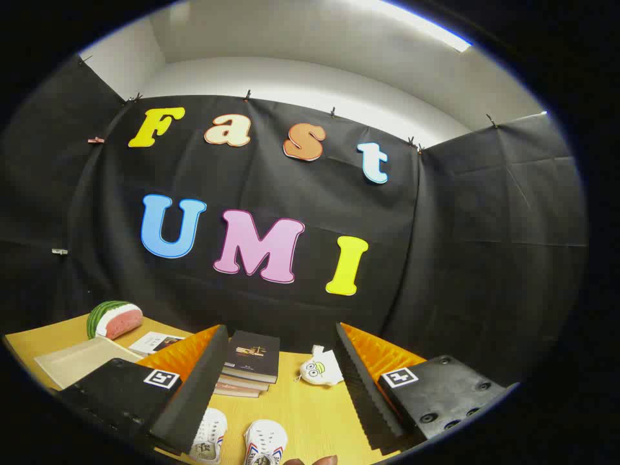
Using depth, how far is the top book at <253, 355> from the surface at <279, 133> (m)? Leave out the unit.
1.168
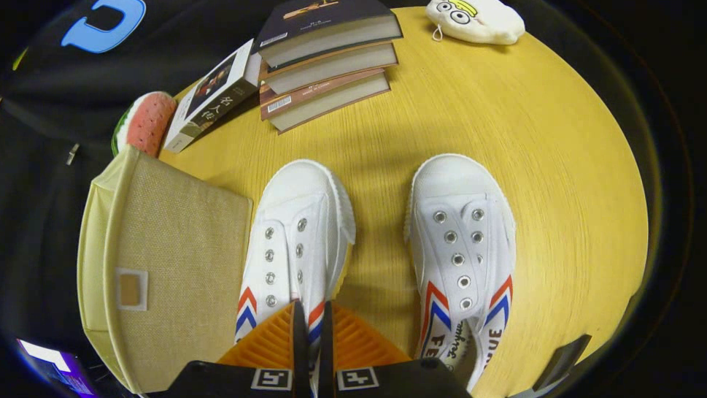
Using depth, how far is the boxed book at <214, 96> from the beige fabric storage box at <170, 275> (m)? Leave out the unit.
0.312
